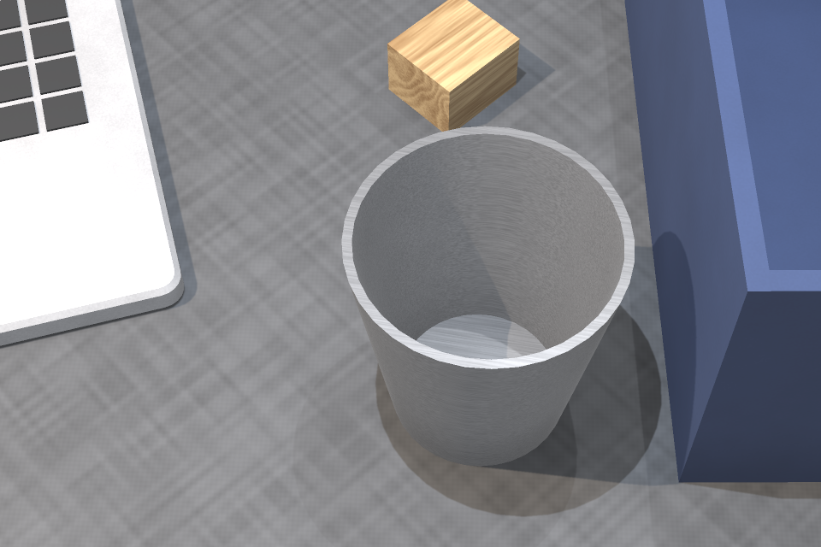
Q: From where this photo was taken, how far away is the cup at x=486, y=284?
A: 490 millimeters
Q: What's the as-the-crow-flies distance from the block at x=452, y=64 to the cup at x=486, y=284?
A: 96 millimeters
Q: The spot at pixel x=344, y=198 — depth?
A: 536 millimeters
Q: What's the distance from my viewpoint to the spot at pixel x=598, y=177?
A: 428 millimeters
